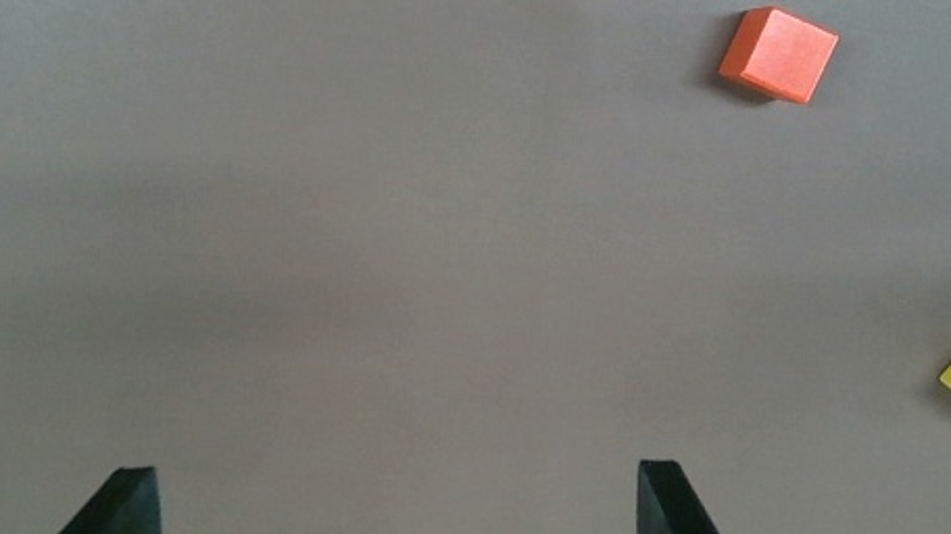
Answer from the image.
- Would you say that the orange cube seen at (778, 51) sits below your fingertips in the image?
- No.
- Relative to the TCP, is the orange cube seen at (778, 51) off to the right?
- yes
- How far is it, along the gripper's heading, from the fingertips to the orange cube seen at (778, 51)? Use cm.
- Estimated 36.8cm.
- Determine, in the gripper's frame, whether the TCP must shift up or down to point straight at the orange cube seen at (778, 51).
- Shift up.
